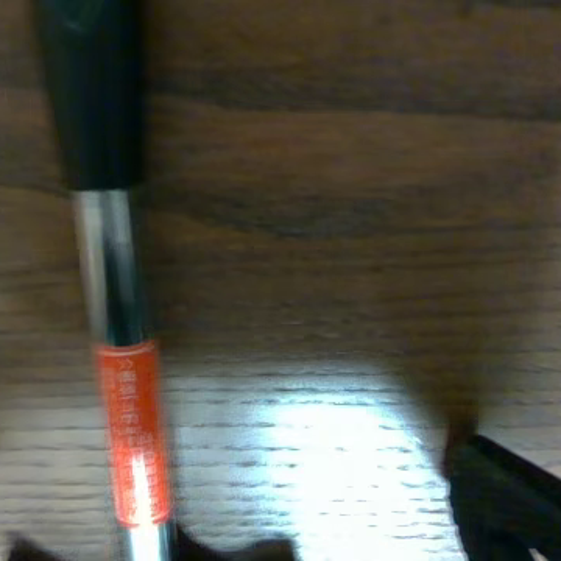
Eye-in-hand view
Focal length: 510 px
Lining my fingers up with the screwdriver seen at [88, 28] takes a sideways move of 1.5 cm to the left.
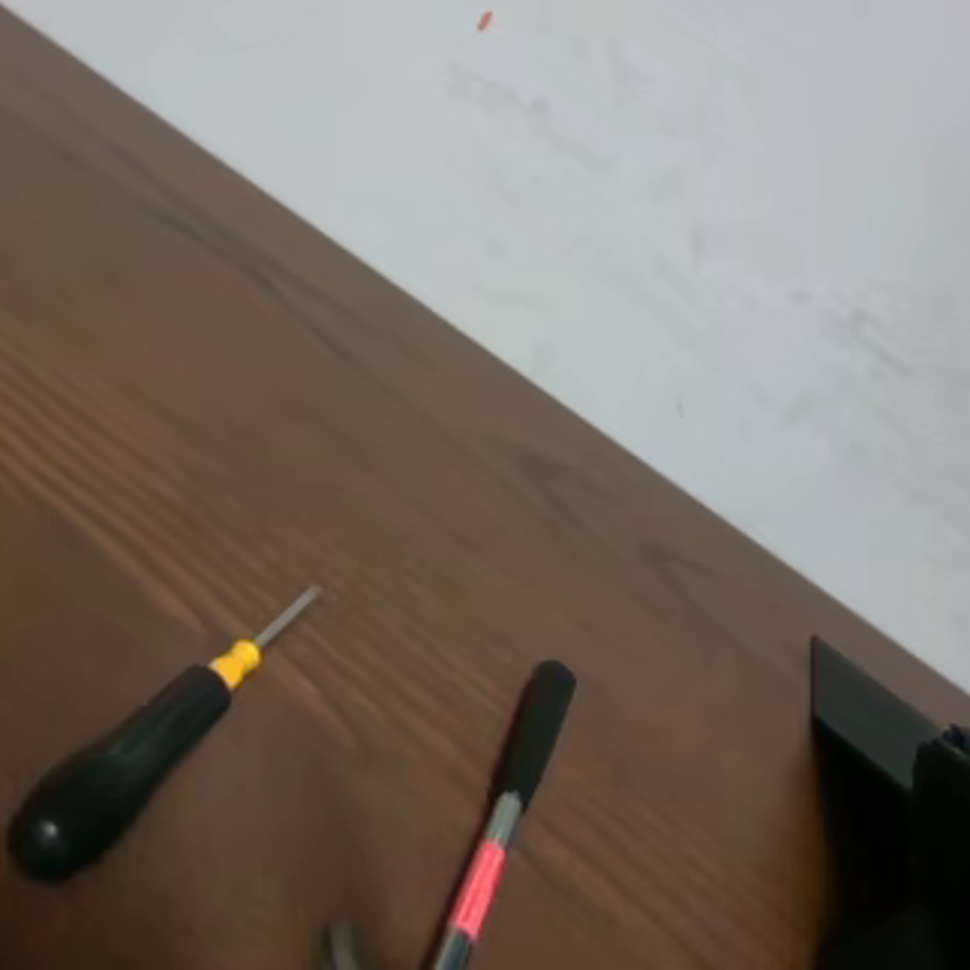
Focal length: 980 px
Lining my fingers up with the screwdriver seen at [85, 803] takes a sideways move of 8.8 cm to the left.
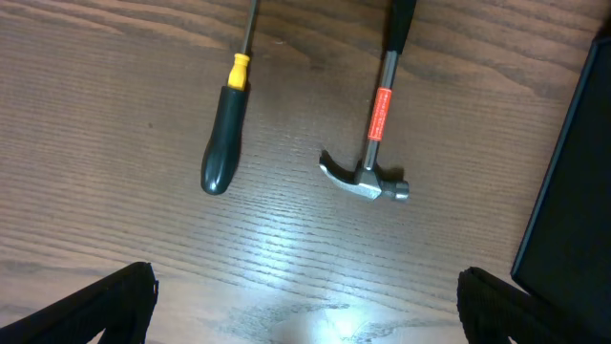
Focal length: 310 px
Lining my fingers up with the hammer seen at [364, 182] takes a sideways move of 4.0 cm to the right.
